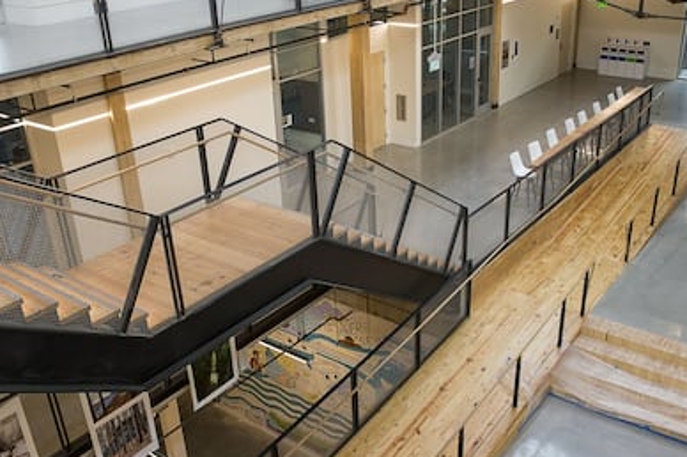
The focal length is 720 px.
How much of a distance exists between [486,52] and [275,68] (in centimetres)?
653

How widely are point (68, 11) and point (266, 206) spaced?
277 cm

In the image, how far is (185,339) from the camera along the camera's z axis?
17.4 ft

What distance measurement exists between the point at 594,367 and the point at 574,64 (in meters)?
13.6

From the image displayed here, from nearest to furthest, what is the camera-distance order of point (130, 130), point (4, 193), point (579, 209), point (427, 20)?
point (4, 193) → point (130, 130) → point (579, 209) → point (427, 20)

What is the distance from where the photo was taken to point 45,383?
452cm

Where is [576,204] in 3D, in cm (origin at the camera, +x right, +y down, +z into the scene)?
(383, -39, 1179)

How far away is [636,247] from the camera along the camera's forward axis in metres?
11.0

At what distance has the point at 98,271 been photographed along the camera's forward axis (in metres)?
5.34

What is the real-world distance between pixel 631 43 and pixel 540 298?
12082 mm

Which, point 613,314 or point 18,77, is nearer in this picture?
point 18,77

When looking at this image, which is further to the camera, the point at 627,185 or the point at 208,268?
the point at 627,185

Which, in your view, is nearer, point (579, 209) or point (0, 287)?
point (0, 287)

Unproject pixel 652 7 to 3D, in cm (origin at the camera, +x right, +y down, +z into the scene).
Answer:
(785, -560, 1813)

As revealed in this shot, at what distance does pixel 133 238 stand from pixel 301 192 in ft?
5.32

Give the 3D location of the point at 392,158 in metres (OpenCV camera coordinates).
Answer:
(0.94, -1.35, 13.88)

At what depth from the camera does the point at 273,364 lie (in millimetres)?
8415

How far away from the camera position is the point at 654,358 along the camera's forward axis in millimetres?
8843

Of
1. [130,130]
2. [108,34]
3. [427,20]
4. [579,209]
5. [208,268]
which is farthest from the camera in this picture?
[427,20]

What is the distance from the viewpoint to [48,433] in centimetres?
626

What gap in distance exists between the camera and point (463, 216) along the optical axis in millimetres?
8921

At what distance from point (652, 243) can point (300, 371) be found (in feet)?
20.6

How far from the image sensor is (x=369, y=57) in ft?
43.0
